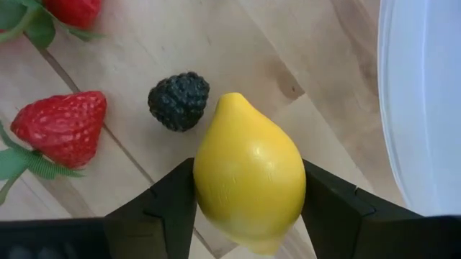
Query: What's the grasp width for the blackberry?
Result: 27 millimeters
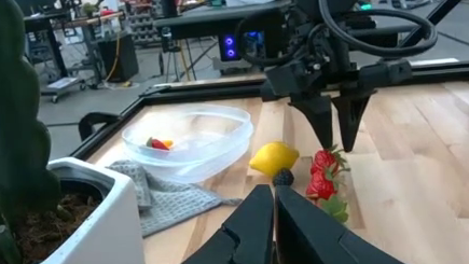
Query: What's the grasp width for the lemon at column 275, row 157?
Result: 43 millimeters
